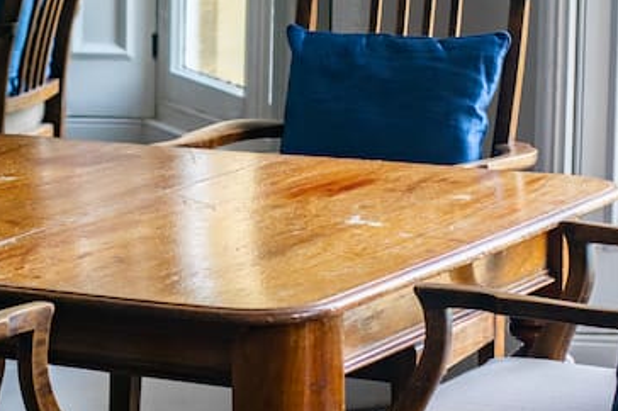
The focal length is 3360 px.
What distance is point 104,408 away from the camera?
293 inches

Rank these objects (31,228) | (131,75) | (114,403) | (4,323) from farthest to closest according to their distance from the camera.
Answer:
(131,75) > (114,403) > (31,228) > (4,323)

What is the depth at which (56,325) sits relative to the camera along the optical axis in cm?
428

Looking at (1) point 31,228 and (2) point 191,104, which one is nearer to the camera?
(1) point 31,228

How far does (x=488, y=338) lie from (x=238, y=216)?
2.13 ft

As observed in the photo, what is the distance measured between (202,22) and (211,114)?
22cm

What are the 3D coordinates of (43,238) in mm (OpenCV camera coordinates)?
(-373, 46, 4708)

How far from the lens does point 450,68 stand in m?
6.15

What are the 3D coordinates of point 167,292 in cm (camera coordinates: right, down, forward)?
(-18, 11, 420)

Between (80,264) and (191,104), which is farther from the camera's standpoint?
(191,104)

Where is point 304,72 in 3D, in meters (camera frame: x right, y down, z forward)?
(-0.01, -0.25, 6.29)

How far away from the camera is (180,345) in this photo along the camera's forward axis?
13.7ft

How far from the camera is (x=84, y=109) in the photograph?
309 inches

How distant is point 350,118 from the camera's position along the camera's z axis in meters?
6.21

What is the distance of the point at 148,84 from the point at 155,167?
7.22 ft

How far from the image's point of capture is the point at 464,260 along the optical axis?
15.1 ft

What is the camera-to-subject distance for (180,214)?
16.5 ft

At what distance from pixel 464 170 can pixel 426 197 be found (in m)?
0.43

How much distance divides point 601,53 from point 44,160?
1.78 metres

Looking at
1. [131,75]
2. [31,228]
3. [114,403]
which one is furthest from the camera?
[131,75]

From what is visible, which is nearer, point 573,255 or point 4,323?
point 4,323

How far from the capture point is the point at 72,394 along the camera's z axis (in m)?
7.42

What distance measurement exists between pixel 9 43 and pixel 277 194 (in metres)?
1.88
